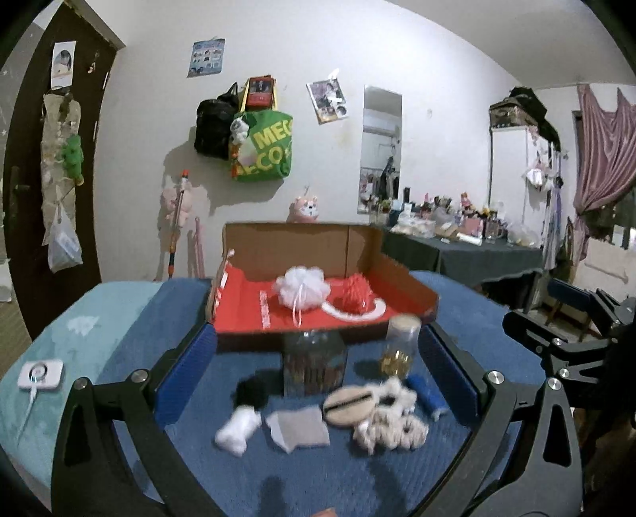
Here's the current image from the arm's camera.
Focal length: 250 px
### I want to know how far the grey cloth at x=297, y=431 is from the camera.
18.9 cm

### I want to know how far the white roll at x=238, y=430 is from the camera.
17.1 cm

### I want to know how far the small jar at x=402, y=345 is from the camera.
26.2 cm

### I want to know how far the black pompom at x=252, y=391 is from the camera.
21.6 cm

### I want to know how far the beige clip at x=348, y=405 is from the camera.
21.7 cm

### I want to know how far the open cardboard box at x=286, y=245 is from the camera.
55.2 cm

